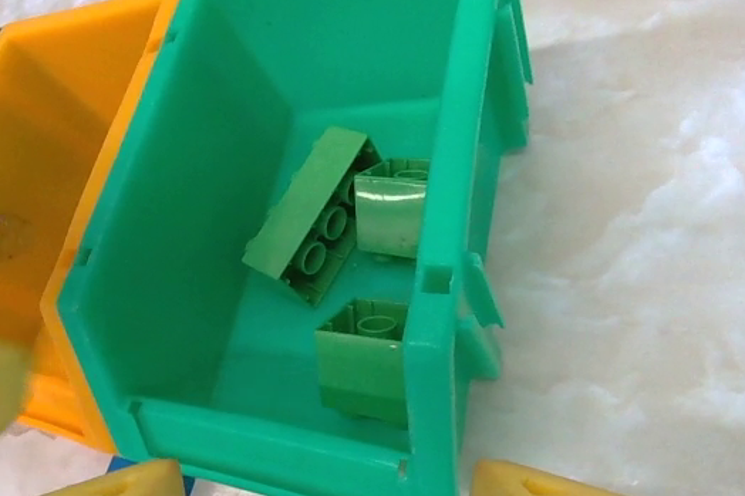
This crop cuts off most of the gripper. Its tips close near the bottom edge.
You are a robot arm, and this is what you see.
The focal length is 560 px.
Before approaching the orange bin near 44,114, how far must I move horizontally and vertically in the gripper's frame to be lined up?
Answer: left 143mm; up 24mm
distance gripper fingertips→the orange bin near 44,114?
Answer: 267mm
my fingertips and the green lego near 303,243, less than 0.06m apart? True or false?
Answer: false
